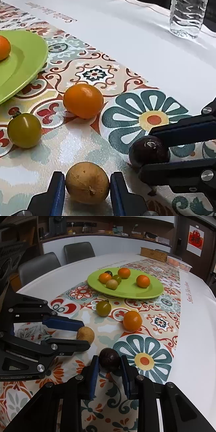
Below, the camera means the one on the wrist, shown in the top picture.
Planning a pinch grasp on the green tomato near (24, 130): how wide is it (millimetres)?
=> 28 millimetres
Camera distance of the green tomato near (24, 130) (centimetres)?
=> 15.0 centimetres
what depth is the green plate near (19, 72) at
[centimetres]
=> 21.7 centimetres
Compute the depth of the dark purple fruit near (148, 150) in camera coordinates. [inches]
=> 5.1 inches
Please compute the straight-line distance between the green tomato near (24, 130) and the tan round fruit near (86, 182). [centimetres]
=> 6.6 centimetres
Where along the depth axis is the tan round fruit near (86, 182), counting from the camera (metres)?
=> 0.115 metres
